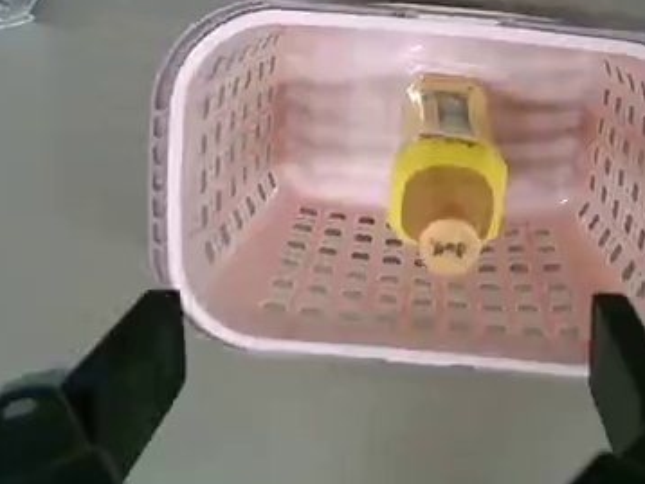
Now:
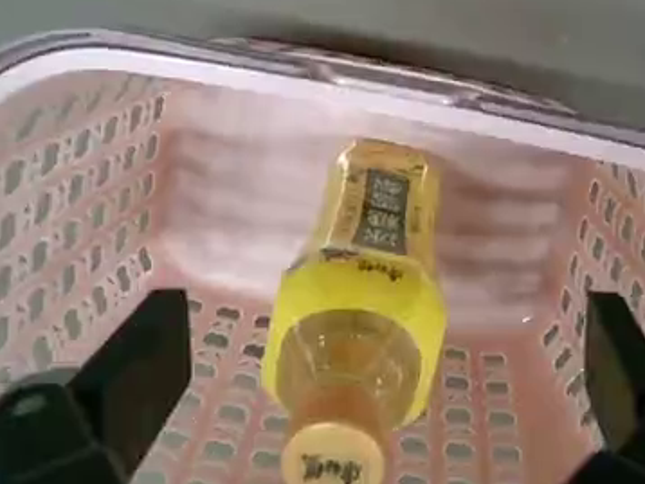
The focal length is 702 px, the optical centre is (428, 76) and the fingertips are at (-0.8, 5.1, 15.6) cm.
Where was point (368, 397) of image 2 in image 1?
[465, 210]
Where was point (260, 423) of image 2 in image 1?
[377, 278]
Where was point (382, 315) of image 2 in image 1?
[466, 167]
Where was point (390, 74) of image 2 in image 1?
[449, 12]
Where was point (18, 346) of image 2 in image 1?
[213, 227]
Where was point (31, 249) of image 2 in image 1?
[214, 160]
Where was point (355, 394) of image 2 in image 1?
[457, 207]
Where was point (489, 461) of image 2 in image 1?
[545, 292]
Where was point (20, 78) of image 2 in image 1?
[225, 32]
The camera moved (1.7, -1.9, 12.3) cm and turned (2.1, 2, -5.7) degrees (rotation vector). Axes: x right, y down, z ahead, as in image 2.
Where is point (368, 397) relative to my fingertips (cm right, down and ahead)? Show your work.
Match in image 1: (465, 210)
Lens distortion: small
Without the rotation = (465, 210) rotated by (-2.1, -2, 5.7) degrees = (426, 239)
Shift in y = 239 - 397 = -158 px
Pixels from centre = 239 - 76 = 163 px
Depth = (focal length * move down - pixels from centre * move ahead) / shift = (702 * (-1.9) - 163 * 12.3) / (-158) = (-1333.8 - 2004.9) / (-158) = -3338.7 / (-158) = 21.1 cm
Right of the camera = (x - centre x) * depth / focal length = (368 - 428) * 21.1 / 702 = -1.8 cm
Down from the camera = (y - centre y) * depth / focal length = (397 - 76) * 21.1 / 702 = 9.6 cm
From the fingertips = (right, down, depth) - fingertips = (-1.8, 9.6, 21.1) - (-0.8, 5.1, 15.6) = (-1.0, 4.5, 5.5) cm
Is that point where the fingertips would close? no
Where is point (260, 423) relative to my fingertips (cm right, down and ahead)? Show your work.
Match in image 1: (377, 278)
Lens distortion: small
Without the rotation = (377, 278) rotated by (-2.1, -2, 5.7) degrees = (330, 300)
Shift in y = 300 - 423 = -123 px
Pixels from centre = 300 - 76 = 224 px
Depth = (focal length * move down - pixels from centre * move ahead) / shift = (702 * (-1.9) - 224 * 12.3) / (-123) = (-1333.8 - 2755.2) / (-123) = -4089 / (-123) = 33.2 cm
Right of the camera ≈ -8.0 cm
Down from the camera ≈ 16.6 cm
From the fingertips = (right, down, depth) - fingertips = (-8.0, 16.6, 33.2) - (-0.8, 5.1, 15.6) = (-7.2, 11.5, 17.6) cm
Is that point where the fingertips would close? no
